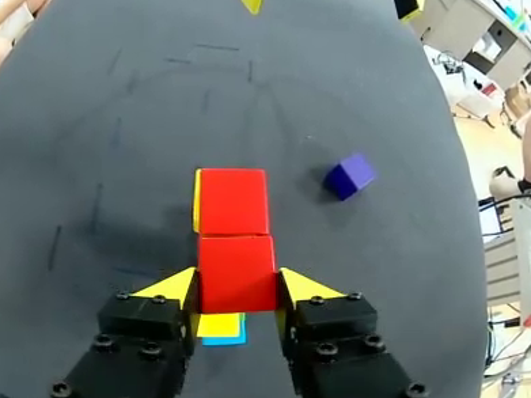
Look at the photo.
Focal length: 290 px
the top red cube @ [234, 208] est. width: 2.8 cm.
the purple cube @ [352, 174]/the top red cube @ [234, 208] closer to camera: The top red cube.
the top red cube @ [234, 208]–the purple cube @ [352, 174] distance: 16.9 cm.
